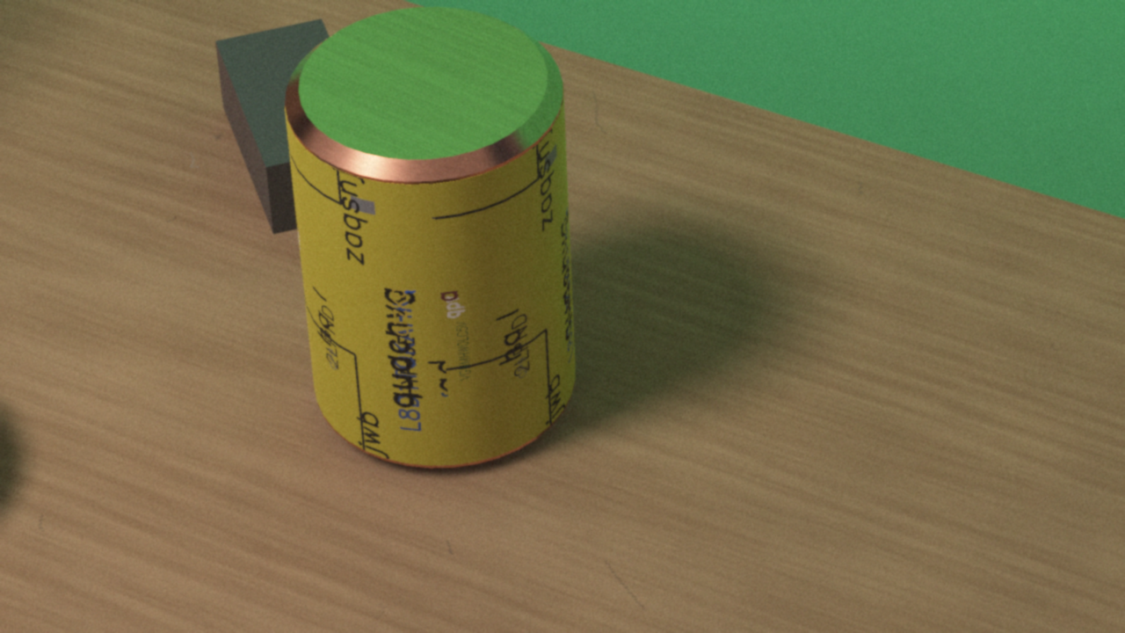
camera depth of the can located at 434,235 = 96.8 centimeters.
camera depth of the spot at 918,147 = 125.0 centimeters.
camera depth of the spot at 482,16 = 100.2 centimeters.
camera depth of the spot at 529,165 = 96.9 centimeters.
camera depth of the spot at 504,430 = 102.0 centimeters.
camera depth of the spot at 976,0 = 119.9 centimeters.
